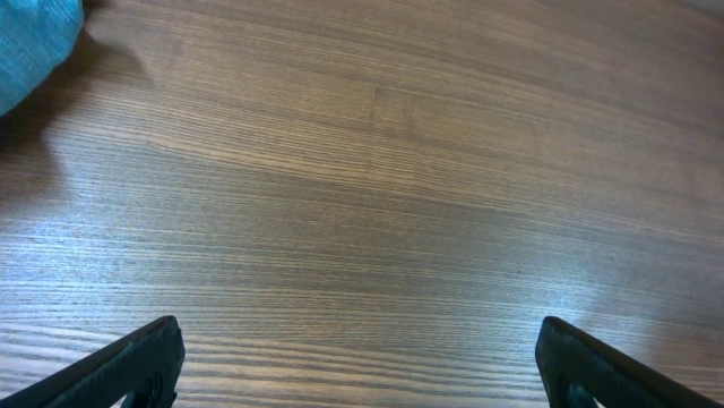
how much sideways and how much vertical for the gripper to target the cloth at pixel column 41, row 23 Answer: Left: 19.2cm, up: 7.4cm.
Depth reading at the cloth at pixel column 41, row 23? Answer: Approximately 21.8cm.
